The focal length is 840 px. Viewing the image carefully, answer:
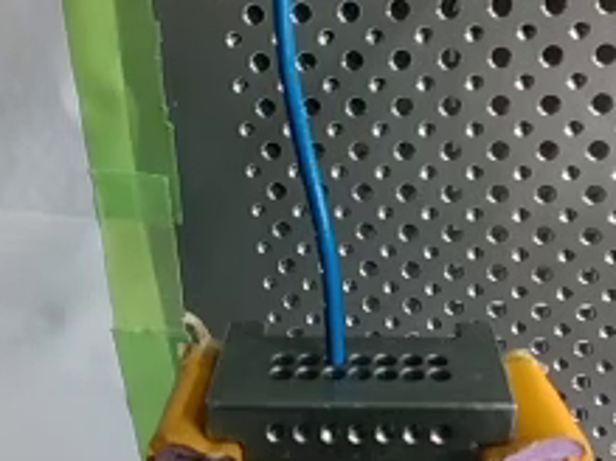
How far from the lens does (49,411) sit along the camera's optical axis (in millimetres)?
494

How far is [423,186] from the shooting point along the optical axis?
0.37 m

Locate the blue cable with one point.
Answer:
(308, 133)

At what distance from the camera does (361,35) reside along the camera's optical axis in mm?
345

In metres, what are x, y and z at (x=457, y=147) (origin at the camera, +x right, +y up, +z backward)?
(0.064, 0.036, -0.363)

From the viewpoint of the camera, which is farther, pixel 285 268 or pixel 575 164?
pixel 285 268

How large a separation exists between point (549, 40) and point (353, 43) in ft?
0.26

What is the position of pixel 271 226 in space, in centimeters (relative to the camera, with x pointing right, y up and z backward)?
(-1.7, 0.2, -39.7)

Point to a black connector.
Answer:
(361, 383)

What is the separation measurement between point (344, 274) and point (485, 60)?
0.12 meters

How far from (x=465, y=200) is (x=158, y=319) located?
0.566 feet

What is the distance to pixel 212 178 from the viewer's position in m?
0.39

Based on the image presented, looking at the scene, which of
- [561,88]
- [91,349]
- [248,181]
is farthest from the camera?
[91,349]

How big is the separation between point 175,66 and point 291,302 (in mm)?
127

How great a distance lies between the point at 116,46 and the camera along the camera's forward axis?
0.37m

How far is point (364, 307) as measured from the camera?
40.8 cm

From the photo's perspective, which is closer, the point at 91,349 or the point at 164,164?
the point at 164,164

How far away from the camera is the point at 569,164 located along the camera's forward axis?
13.78 inches

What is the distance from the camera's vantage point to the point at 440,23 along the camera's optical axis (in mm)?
336
